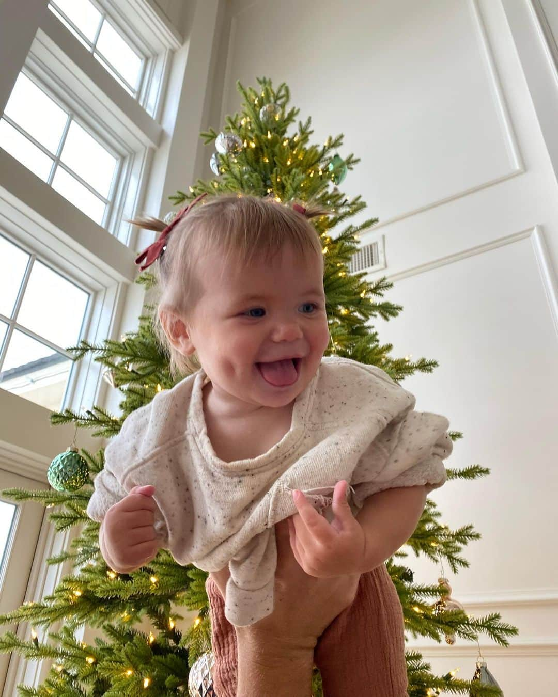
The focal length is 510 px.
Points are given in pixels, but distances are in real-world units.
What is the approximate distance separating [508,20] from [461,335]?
2003 millimetres

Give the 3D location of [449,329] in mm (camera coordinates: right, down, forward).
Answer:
(883, -98, 2648)

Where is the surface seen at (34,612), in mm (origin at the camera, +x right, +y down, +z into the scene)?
(-601, 648, 1255)

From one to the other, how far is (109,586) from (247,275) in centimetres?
89

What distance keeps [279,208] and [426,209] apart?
256 cm

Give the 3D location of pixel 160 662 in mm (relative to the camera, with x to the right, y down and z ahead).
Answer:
(-261, 691, 1124)

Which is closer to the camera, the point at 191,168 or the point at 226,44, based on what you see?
the point at 191,168

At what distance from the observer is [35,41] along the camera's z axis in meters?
2.75

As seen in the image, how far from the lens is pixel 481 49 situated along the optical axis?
3.23 meters

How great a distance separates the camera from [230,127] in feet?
7.42

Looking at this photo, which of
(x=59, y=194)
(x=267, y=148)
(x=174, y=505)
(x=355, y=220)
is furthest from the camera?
(x=355, y=220)

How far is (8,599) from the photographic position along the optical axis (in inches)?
80.1

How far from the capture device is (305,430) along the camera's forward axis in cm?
61

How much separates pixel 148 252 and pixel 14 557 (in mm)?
1851

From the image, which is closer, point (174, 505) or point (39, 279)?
point (174, 505)

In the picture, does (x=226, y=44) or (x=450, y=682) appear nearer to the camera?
(x=450, y=682)

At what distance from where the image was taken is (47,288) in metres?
2.59

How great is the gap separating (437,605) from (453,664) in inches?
36.3

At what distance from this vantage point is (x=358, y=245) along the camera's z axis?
10.8 ft

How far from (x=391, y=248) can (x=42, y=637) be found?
2583mm

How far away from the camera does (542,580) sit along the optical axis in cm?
198

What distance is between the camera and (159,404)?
2.30 ft

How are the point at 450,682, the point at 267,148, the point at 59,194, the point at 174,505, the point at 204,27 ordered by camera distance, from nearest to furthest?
the point at 174,505 < the point at 450,682 < the point at 267,148 < the point at 59,194 < the point at 204,27
